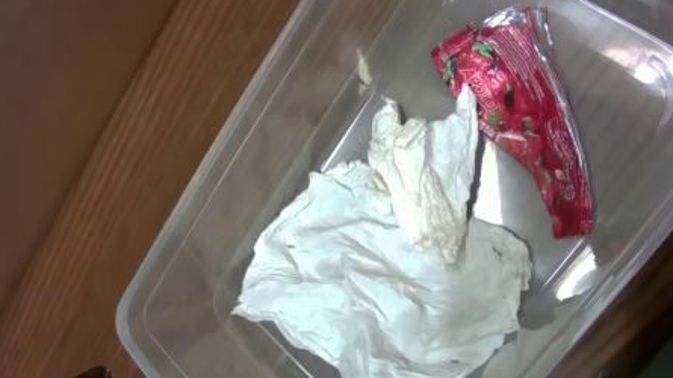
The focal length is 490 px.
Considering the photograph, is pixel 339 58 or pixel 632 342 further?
pixel 339 58

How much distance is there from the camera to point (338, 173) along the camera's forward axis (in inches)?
13.09

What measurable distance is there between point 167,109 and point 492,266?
0.946 feet

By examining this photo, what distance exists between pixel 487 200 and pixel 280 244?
0.14 meters

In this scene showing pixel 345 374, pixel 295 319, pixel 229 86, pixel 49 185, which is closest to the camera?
pixel 345 374

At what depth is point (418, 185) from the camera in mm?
287

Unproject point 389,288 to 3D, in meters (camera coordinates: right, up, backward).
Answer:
(0.033, -0.061, -0.299)

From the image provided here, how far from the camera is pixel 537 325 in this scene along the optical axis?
27.6 centimetres

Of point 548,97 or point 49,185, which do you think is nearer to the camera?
point 548,97

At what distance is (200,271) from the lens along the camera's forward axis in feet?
1.09

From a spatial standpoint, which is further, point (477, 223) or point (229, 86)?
point (229, 86)

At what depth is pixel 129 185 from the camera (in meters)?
0.42

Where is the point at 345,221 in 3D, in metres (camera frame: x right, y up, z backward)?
(0.006, -0.022, -0.323)

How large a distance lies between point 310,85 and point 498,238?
145mm

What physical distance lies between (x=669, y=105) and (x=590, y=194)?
0.07 m

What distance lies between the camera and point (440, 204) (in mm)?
284

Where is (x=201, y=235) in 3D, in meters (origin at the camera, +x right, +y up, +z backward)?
(-0.081, -0.028, -0.299)

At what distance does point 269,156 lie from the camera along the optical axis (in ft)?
1.06

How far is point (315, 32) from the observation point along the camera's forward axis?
0.851ft

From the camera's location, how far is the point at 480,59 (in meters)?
0.29

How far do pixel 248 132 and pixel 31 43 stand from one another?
7.56 inches

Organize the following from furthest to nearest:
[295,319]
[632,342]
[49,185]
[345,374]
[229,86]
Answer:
[49,185] → [229,86] → [295,319] → [345,374] → [632,342]

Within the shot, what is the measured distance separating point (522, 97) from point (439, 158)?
57mm
